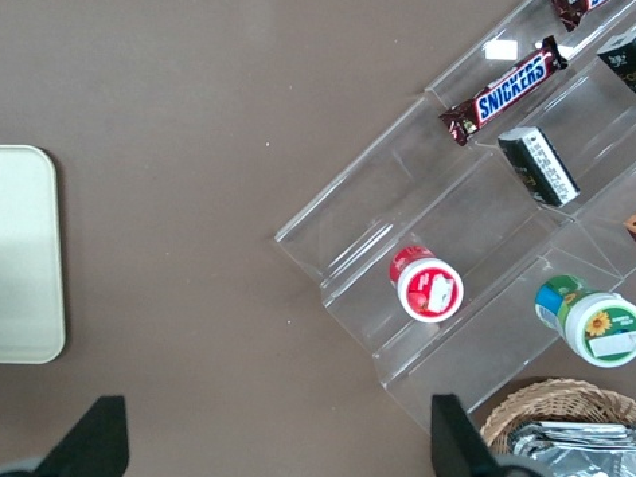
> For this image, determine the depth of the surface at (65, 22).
Roughly 57.4 centimeters
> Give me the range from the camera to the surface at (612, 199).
Roughly 52.6 centimeters
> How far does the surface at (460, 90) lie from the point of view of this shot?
Roughly 57.0 centimeters
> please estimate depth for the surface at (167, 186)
Roughly 60.4 centimeters
